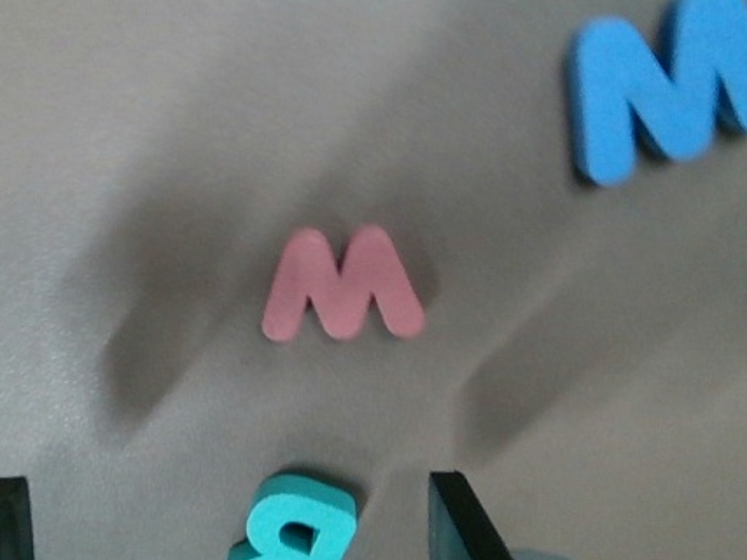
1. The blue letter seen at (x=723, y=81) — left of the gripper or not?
No
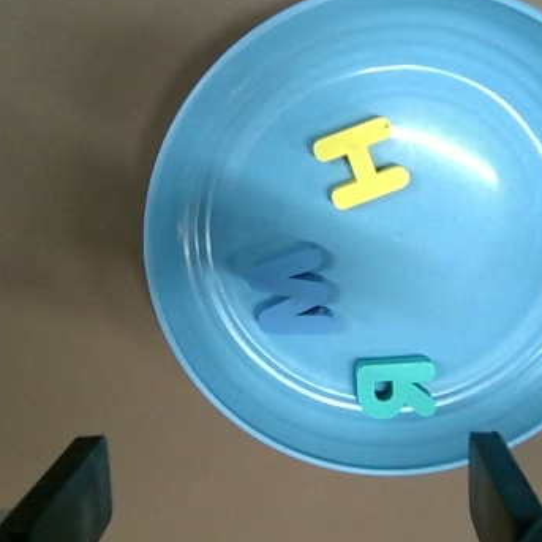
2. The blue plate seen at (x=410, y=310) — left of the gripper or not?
No
